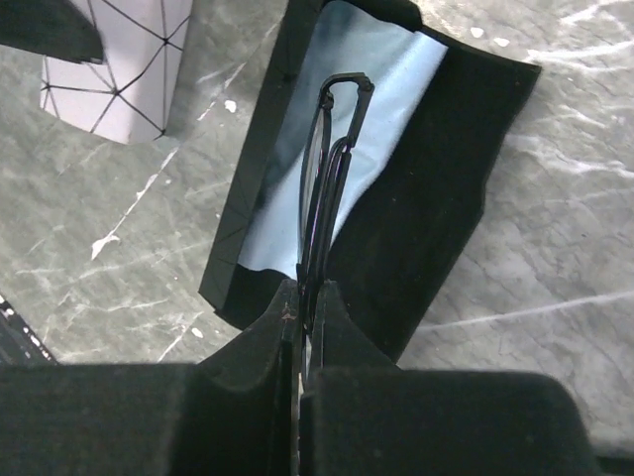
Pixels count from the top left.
### Distance of the surface at 526,160 from the lens, in centimeters?
Approx. 18.0cm

### checking depth order, the surface at 523,292 or the surface at 325,351 nearer the camera?
The surface at 325,351

### How far away does the surface at 523,97 sit from the point where this was shot, in centimeters?
Approx. 17.1cm

### How far is the surface at 439,138 from me, looking through this camera, in centimeters?
Approx. 18.5cm

### For this image, determine the depth of the surface at 181,243. Use centimeters.
Approx. 26.0cm

### Compute the depth of the surface at 62,46 in camera coordinates. Use centimeters.
Approx. 15.1cm

### How far apart, point to point, are the surface at 523,292 and the surface at 523,97, in centimeters?
Approx. 8.6cm

